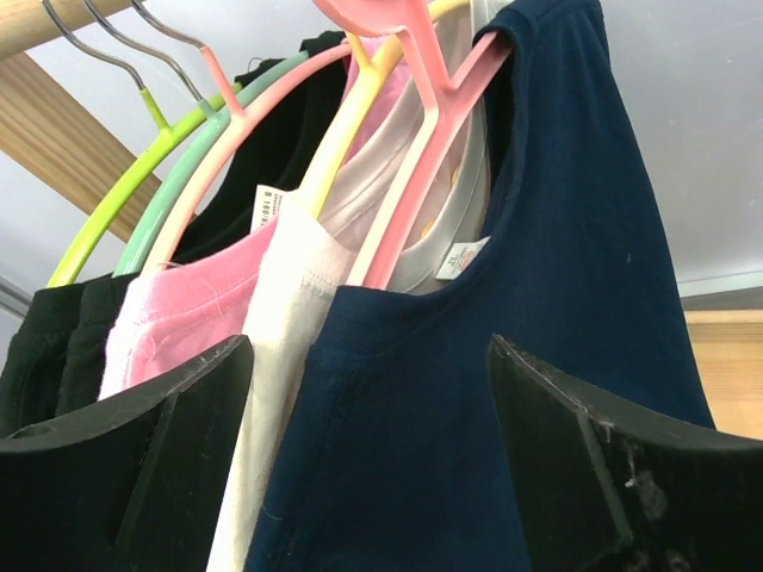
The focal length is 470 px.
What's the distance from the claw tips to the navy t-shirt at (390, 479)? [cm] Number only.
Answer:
5.8
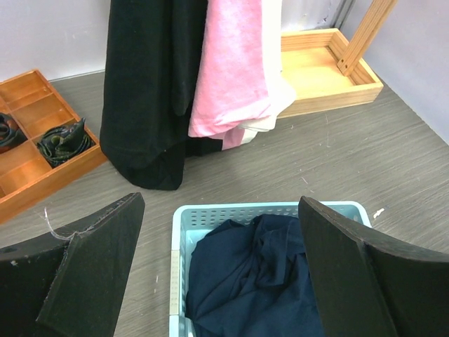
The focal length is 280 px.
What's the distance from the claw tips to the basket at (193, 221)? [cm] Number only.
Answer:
29.9
